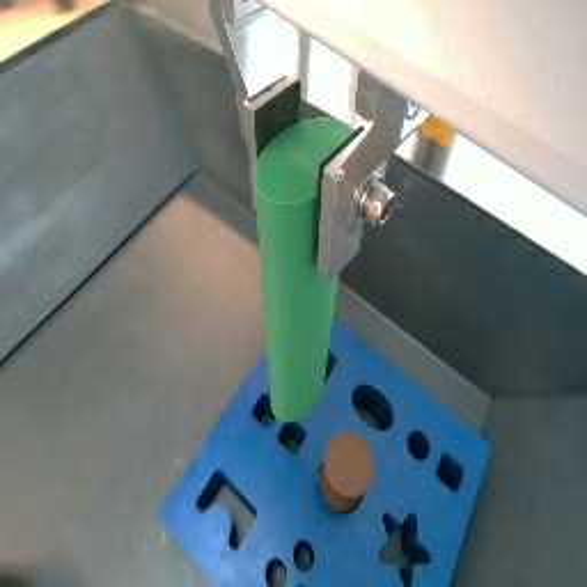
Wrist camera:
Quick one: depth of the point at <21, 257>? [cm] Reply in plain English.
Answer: Measured from the camera, the point at <21, 257> is 44.3 cm away.
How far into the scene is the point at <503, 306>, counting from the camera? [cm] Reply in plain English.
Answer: The estimated depth of the point at <503, 306> from the camera is 37.5 cm.
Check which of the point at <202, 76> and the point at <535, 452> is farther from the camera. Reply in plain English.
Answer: Comparing how far the point at <202, 76> and the point at <535, 452> are from the camera, the farther is the point at <202, 76>.
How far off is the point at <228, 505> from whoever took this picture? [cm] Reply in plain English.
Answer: The point at <228, 505> appears at a camera distance of 35.4 cm.
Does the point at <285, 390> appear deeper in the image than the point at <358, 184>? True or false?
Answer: true
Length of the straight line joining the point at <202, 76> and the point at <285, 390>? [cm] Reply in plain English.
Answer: Taking depth into account, the point at <202, 76> and the point at <285, 390> are 38.0 cm apart.
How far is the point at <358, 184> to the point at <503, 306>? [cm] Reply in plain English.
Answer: Going straight from the point at <358, 184> to the point at <503, 306> covers 33.8 cm.
